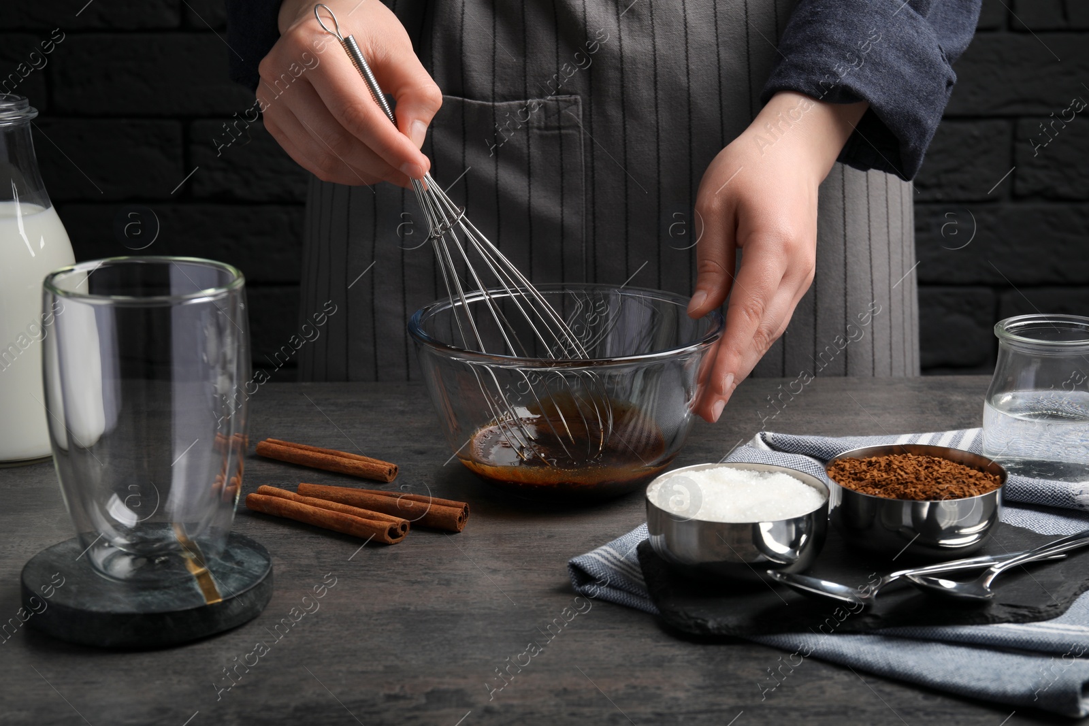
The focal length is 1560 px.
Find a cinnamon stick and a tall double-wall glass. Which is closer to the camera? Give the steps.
Cinnamon stick: at (397, 505), depth ≈ 73.7 cm
Tall double-wall glass: at (147, 409), depth ≈ 61.4 cm
Depths: 61.4 < 73.7
Closer: tall double-wall glass
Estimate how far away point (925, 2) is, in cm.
89.8
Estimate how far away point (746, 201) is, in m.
0.78
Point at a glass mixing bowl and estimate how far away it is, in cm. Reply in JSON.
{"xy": [565, 397], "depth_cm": 74.7}
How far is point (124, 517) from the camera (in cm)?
63.5
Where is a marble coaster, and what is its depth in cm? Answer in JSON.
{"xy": [144, 606], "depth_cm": 61.9}
